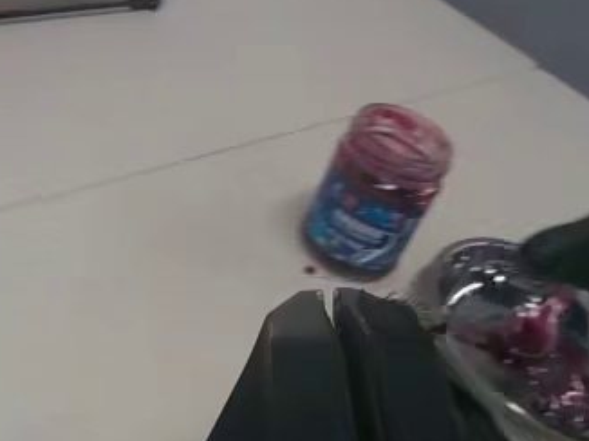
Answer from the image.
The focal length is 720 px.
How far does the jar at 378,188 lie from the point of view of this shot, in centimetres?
34.7 centimetres

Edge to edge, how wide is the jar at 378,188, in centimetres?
5.1 centimetres

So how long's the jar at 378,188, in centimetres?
9.0 centimetres

